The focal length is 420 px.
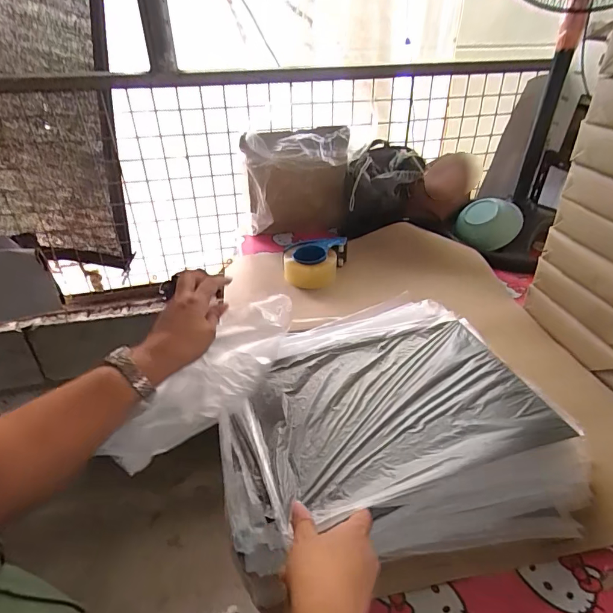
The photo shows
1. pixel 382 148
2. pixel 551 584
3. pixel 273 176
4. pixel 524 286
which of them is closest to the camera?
pixel 551 584

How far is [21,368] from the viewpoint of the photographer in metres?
1.166

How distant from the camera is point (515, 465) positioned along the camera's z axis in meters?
0.489

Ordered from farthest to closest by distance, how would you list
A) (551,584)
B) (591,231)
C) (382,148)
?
(382,148) → (591,231) → (551,584)

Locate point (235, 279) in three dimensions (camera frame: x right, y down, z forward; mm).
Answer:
(-184, -71, 1072)

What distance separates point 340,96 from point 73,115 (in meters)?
0.663

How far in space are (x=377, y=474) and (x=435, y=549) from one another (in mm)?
108

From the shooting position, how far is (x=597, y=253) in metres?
0.722

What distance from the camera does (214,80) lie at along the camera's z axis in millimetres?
947

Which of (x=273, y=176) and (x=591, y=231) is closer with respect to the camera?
(x=591, y=231)

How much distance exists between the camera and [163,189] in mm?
1077

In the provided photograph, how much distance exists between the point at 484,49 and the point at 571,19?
1883 millimetres

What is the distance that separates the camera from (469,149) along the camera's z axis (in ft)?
4.047

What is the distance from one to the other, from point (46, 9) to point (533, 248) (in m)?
1.309

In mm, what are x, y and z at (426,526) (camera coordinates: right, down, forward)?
(136, 250, 472)

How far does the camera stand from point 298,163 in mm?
1036

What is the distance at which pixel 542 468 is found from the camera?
499 millimetres

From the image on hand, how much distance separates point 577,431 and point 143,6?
102.9cm

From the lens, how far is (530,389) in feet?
1.902

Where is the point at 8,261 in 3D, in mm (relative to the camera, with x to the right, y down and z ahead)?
(-741, -113, 1031)

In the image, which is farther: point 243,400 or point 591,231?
point 591,231

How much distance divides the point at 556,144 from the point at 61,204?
1.372 metres

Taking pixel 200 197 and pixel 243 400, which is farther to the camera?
pixel 200 197
